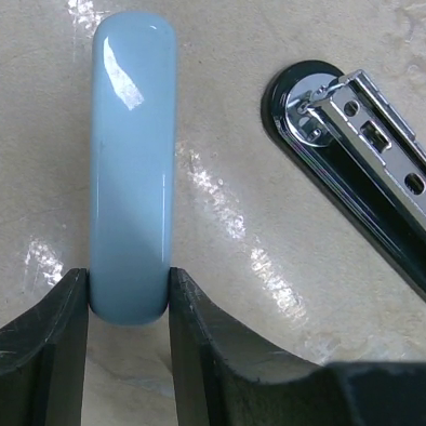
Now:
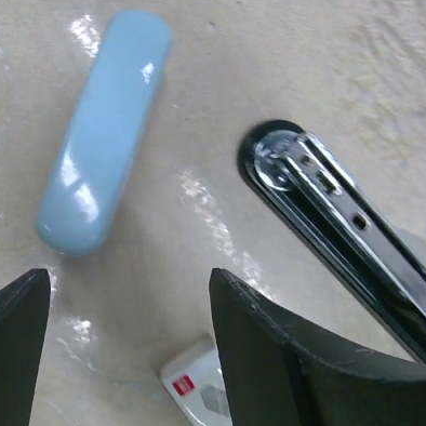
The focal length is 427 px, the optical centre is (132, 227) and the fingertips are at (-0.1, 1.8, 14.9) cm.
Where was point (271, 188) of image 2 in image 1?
[303, 145]
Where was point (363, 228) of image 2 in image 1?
[418, 190]
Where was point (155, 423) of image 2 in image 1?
[165, 421]
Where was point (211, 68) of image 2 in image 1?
out of view
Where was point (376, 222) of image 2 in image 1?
out of view
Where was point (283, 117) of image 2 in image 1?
[317, 57]
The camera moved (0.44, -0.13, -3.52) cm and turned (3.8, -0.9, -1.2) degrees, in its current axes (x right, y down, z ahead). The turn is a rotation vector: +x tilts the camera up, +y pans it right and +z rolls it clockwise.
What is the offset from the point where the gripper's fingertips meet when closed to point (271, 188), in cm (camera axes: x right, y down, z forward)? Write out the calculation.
Same point in image 1: (303, 145)
Lens distortion: small
Without the rotation = (303, 145) rotated by (-3.8, 0.9, 1.2) degrees = (310, 177)
Disparity in x = 310 - 271 = 39 px
Pixels from centre = 310 - 132 = 178 px
Depth = (focal length · move right - pixels from centre · move ahead) / disparity = (427 · 0.44 - 178 · (-3.52)) / 39 = (187.88 - (-626.56)) / 39 = 814.44 / 39 = 20.9 cm
Right of the camera = (x - centre x) · depth / focal length = (271 - 132) · 20.9 / 427 = 6.8 cm
Down from the camera = (y - centre y) · depth / focal length = (188 - 227) · 20.9 / 427 = -1.9 cm
Offset = (right, down, depth) - fingertips = (6.8, -1.9, 20.9) - (-0.1, 1.8, 14.9) = (6.9, -3.7, 6.0) cm
If I closed now, would that point be between the fingertips? no
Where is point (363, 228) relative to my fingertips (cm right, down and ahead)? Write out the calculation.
Same point in image 1: (418, 190)
Lens distortion: small
Without the rotation = (418, 190) rotated by (-3.8, 0.9, 1.2) degrees = (427, 224)
Disparity in x = 427 - 363 = 64 px
Pixels from centre = 427 - 132 = 295 px
Depth = (focal length · move right - pixels from centre · move ahead) / disparity = (427 · 0.44 - 295 · (-3.52)) / 64 = (187.88 - (-1038.4)) / 64 = 1226.28 / 64 = 19.2 cm
Right of the camera = (x - centre x) · depth / focal length = (363 - 132) · 19.2 / 427 = 10.4 cm
Down from the camera = (y - centre y) · depth / focal length = (228 - 227) · 19.2 / 427 = 0.0 cm
Offset = (right, down, depth) - fingertips = (10.4, 0.0, 19.2) - (-0.1, 1.8, 14.9) = (10.5, -1.8, 4.3) cm
If I closed now, would that point be between the fingertips? no
